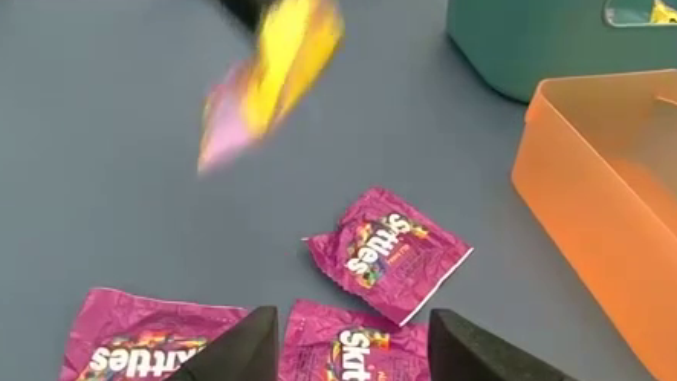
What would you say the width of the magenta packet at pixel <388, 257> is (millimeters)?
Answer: About 66 mm.
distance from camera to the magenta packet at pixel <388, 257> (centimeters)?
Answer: About 27.3 cm.
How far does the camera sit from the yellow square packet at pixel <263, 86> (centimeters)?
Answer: About 16.9 cm.
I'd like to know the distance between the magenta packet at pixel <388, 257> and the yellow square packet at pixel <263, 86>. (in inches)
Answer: About 5.3 in.
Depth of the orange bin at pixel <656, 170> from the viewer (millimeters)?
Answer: About 343 mm.
